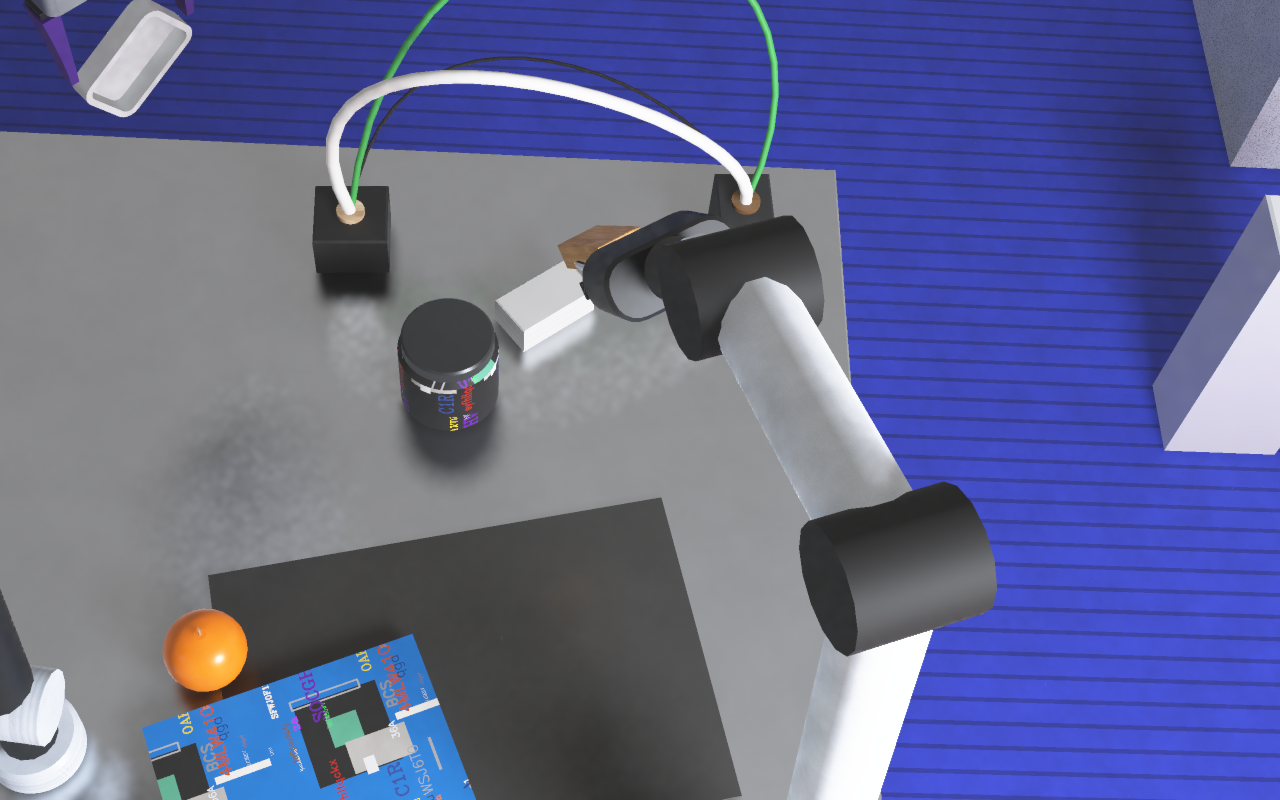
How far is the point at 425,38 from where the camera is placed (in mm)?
2998

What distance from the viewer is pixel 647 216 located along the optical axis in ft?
5.72

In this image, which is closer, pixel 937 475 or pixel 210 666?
pixel 210 666

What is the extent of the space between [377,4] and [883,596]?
236.7 cm

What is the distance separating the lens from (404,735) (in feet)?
4.66

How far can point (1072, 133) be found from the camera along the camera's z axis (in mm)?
2988

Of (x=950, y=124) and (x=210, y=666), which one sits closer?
(x=210, y=666)

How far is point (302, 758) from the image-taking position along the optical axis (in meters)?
1.41

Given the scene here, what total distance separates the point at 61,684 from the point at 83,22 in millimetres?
1892

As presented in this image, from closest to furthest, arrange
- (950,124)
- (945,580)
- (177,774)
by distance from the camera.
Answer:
(945,580) < (177,774) < (950,124)

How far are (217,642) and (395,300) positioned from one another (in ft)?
1.32

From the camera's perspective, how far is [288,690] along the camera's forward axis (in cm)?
143.5

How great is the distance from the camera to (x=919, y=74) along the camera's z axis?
3.03 metres

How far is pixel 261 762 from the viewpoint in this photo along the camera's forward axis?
1.40m

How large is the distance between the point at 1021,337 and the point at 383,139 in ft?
3.52

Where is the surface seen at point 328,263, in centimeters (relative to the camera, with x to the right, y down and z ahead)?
(-29.5, -12.9, 166.7)

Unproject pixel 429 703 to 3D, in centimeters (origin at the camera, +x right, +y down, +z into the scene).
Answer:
(-17.2, 24.8, 143.7)
